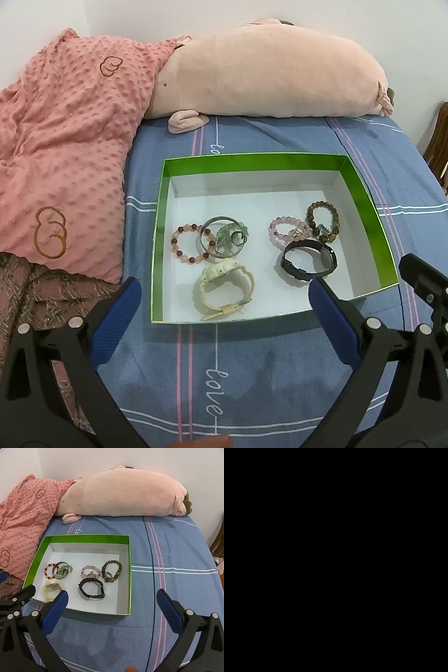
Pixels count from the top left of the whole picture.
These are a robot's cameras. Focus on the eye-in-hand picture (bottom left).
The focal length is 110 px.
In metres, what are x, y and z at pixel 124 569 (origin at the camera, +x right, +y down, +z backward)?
(0.038, 0.027, -0.310)

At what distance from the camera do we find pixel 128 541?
28.8cm

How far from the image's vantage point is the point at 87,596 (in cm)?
25.4

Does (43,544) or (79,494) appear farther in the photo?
(79,494)

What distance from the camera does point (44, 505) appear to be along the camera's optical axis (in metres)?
0.36

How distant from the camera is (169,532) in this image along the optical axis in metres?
0.41

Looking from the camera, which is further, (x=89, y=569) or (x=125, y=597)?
(x=89, y=569)

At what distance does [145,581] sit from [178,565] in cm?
14.1

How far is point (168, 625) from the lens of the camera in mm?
213

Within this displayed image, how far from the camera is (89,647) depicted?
19.2 cm

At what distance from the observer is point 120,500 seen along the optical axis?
1.235ft

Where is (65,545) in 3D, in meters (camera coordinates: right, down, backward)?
(-0.159, -0.050, -0.336)

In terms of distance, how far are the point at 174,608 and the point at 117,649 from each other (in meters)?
0.21

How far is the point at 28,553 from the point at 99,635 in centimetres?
35.8

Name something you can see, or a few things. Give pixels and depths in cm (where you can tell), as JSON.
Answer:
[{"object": "black watch", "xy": [91, 588], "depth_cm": 28.2}, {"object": "green-walled box", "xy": [87, 538], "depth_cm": 30.6}, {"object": "cream watch", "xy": [53, 588], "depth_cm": 27.6}, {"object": "pink bead bracelet", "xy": [90, 572]}, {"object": "brown bead bracelet", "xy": [112, 571]}]

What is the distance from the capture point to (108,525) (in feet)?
1.38

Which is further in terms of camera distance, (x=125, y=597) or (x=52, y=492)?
(x=52, y=492)

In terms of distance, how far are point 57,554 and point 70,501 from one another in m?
0.26
